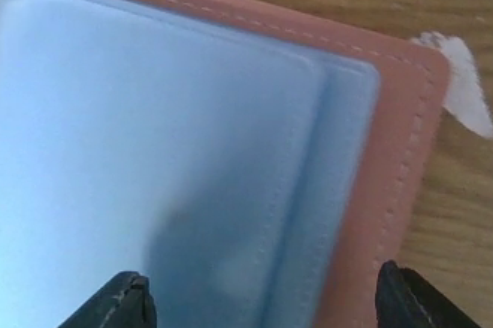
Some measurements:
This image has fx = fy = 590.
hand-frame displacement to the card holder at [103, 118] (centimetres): left: 3, up: 3 and forward: 2
